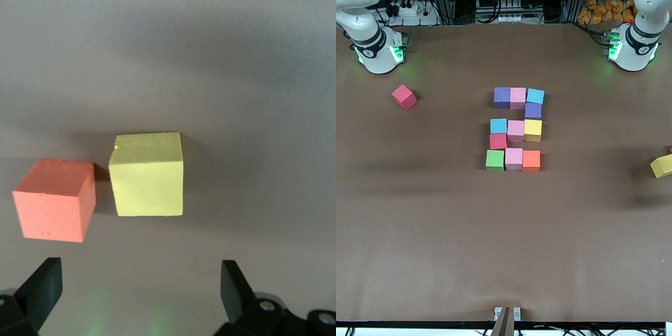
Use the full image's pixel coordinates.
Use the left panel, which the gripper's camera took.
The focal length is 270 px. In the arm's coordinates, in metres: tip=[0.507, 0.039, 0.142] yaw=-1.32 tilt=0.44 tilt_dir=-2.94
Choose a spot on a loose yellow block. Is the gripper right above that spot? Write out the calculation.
Loose yellow block: pixel (146, 174)
Where the gripper would land: (148, 191)
Error right in the picture: about -0.002 m
Error up in the picture: about 0.017 m
Picture right, in the arm's axes = (cos(yaw), sin(yaw)) = (cos(-1.32), sin(-1.32)) = (0.248, -0.969)
Picture up, in the arm's axes = (-sin(yaw), cos(yaw)) = (0.969, 0.248)
Move = error right * picture right + error up * picture up = -0.002 * (0.248, -0.969) + 0.017 * (0.969, 0.248) = (0.016, 0.006) m
Goal = tip + move = (0.507, 0.039) + (0.016, 0.006) = (0.523, 0.045) m
Distance to move = sqrt(0.016^2 + 0.006^2) = 0.017 m
Lined up (within 0.02 m)? 0.017 < 0.02, so yes
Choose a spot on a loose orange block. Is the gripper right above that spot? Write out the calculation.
Loose orange block: pixel (55, 199)
Where the gripper would land: (148, 191)
Error right in the picture: about -0.085 m
Error up in the picture: about -0.009 m
Picture right, in the arm's axes = (cos(yaw), sin(yaw)) = (cos(-1.32), sin(-1.32)) = (0.248, -0.969)
Picture up, in the arm's axes = (-sin(yaw), cos(yaw)) = (0.969, 0.248)
Move = error right * picture right + error up * picture up = -0.085 * (0.248, -0.969) + (-0.009) * (0.969, 0.248) = (-0.030, 0.080) m
Goal = tip + move = (0.507, 0.039) + (-0.030, 0.080) = (0.477, 0.119) m
Distance to move = sqrt((-0.030)^2 + 0.080^2) = 0.085 m
Lined up (within 0.02 m)? 0.085 >= 0.02, so no
